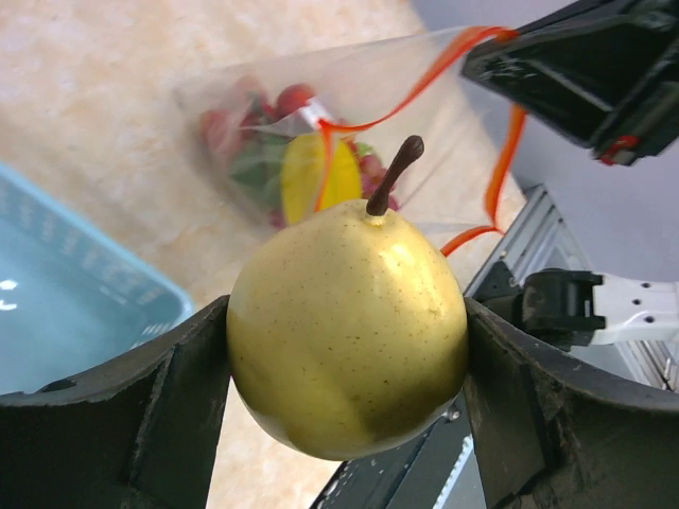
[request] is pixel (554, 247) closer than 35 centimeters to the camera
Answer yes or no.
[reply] No
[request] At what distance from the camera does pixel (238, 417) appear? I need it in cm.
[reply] Approximately 34.9 centimeters
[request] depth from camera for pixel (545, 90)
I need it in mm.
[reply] Approximately 214 millimeters
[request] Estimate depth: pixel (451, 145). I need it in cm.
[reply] Approximately 60.1 centimeters
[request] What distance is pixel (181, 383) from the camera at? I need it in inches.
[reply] Approximately 4.1 inches
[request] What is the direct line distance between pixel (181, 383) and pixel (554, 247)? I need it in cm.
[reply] Approximately 72.4 centimeters
